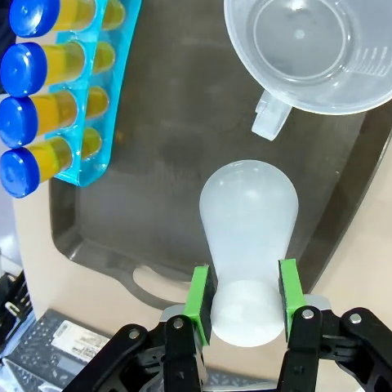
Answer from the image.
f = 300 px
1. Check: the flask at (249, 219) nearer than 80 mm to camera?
No
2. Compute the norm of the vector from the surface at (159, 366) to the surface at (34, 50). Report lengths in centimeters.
17.5
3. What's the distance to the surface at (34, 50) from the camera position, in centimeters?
14.0
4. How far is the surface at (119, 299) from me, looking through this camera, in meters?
0.382
